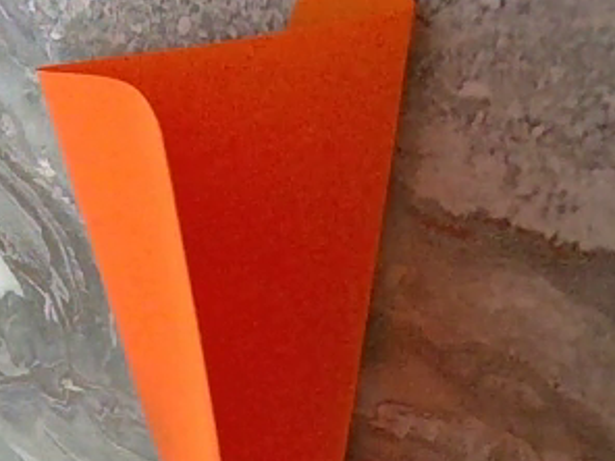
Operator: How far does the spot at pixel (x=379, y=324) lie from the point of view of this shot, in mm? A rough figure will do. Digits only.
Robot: 111
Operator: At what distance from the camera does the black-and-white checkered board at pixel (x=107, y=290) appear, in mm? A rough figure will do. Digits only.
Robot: can't see any black-and-white checkered board
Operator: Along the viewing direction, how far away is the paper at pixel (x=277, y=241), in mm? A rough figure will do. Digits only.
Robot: 90
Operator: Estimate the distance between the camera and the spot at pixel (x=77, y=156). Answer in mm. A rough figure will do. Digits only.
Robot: 147
